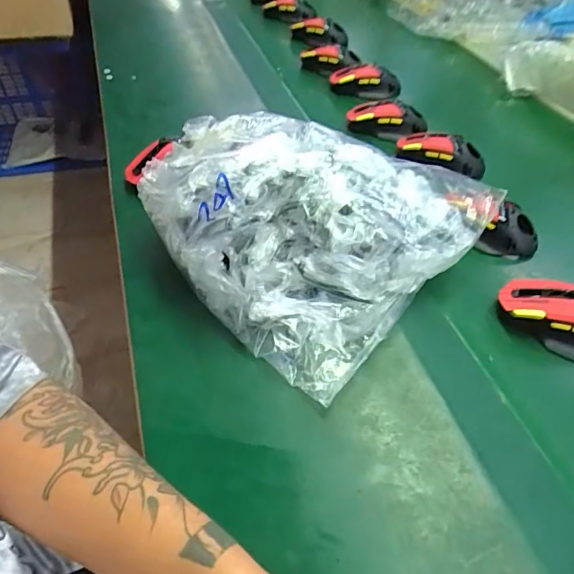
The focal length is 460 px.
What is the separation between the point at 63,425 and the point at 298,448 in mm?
175

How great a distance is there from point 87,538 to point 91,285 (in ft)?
4.166

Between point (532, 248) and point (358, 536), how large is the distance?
14.18 inches

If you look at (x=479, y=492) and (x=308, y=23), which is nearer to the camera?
(x=479, y=492)

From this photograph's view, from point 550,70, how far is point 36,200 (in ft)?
5.199

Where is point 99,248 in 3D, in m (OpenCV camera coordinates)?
(-0.604, -0.123, 1.489)

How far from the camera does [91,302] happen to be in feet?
4.697

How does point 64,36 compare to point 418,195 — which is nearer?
point 418,195

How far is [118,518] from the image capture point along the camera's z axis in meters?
0.289

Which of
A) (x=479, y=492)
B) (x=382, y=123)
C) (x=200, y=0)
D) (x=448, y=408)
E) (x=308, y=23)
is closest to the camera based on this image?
(x=479, y=492)

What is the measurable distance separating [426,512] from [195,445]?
0.183 metres

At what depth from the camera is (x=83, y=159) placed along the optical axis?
1.807 metres

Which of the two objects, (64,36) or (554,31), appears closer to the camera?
(554,31)

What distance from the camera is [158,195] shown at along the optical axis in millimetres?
473

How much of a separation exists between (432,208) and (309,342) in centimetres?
18.3

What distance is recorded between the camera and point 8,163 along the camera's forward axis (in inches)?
67.16

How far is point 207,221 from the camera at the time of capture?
1.394ft

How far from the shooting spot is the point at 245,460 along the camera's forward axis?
36.5 centimetres

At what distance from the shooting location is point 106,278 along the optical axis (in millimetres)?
1459

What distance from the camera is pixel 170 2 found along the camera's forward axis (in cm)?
114.3

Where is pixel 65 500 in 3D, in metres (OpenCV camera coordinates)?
(-0.142, 0.137, 0.297)

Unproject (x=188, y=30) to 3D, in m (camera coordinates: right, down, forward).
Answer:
(-0.219, -0.569, 1.024)

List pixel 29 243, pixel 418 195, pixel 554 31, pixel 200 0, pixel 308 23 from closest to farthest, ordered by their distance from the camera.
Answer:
pixel 418 195, pixel 554 31, pixel 308 23, pixel 200 0, pixel 29 243
